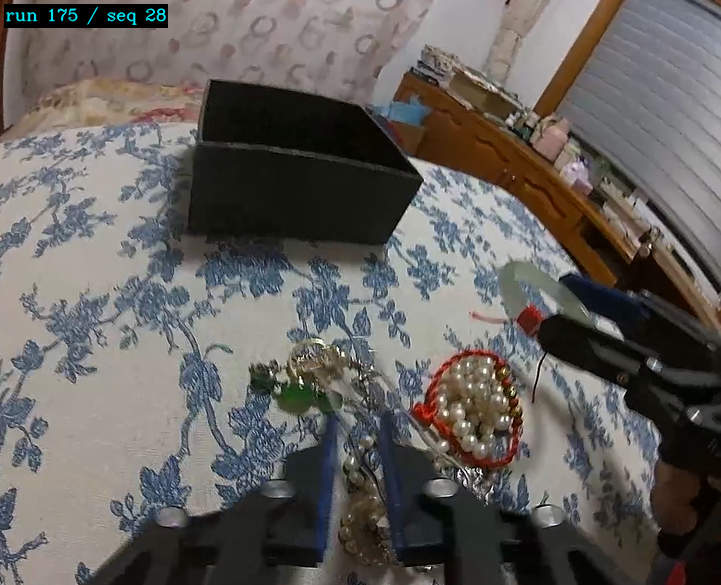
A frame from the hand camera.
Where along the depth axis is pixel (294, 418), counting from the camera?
approx. 0.129 m

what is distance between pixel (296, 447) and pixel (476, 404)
approx. 0.086 m

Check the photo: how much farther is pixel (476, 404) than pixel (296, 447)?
approx. 0.031 m

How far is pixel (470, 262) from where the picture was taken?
approx. 0.270 m

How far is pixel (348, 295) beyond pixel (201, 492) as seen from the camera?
approx. 0.094 m

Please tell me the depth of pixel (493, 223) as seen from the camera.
approx. 0.354 m

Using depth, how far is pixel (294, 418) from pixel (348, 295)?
approx. 0.079 m

